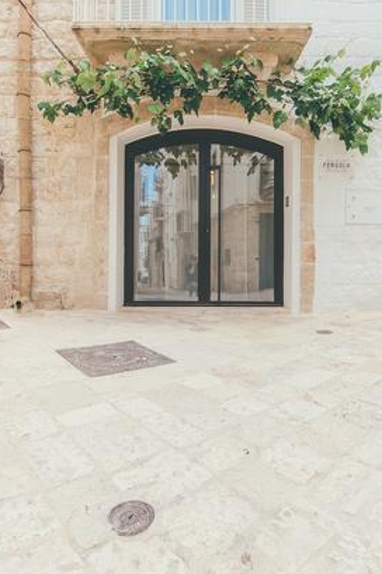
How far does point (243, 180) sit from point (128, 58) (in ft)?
8.27

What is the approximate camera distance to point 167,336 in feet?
13.8

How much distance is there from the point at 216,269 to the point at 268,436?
4547 mm

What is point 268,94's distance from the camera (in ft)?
16.0

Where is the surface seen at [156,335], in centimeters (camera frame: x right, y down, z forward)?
(-33, 46, 427)

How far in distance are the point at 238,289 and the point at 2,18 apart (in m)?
4.91

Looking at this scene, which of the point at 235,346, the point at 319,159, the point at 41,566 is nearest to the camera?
the point at 41,566

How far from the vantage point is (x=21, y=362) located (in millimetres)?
3251

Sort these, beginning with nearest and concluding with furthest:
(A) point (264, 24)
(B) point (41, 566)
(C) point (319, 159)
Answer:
(B) point (41, 566)
(A) point (264, 24)
(C) point (319, 159)

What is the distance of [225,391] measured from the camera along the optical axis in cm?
267

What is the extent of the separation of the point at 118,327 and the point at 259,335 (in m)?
1.51

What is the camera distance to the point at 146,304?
6.42 metres

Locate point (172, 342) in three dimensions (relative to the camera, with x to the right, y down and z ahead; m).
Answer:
(-0.17, 0.49, 3.98)

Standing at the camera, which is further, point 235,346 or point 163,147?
point 163,147

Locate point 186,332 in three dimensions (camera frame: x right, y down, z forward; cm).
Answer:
(-4, 45, 444)

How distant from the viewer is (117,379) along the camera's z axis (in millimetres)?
2910

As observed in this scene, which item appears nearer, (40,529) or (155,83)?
(40,529)

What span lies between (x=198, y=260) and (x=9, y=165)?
293 cm

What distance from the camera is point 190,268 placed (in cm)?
657

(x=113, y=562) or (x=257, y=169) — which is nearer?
(x=113, y=562)

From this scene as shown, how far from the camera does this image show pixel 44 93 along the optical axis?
551 cm

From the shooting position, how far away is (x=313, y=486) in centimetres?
169

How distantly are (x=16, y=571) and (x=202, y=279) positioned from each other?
17.4ft
